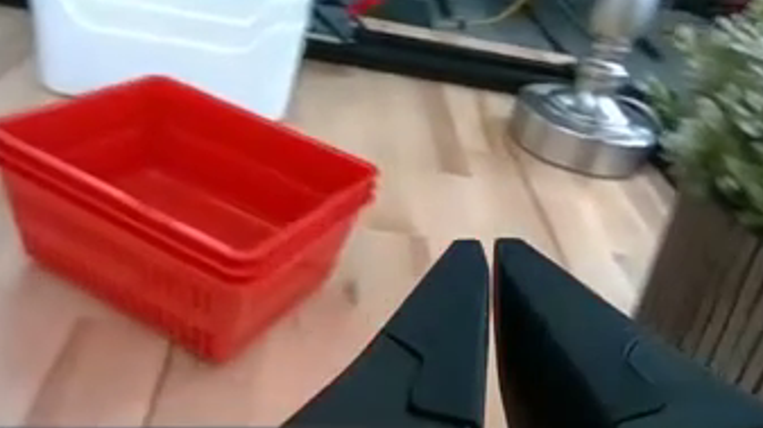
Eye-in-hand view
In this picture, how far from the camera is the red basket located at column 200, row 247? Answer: Looks like 294 mm.
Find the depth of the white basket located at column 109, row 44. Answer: Roughly 501 mm.
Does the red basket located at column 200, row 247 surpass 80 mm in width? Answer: yes
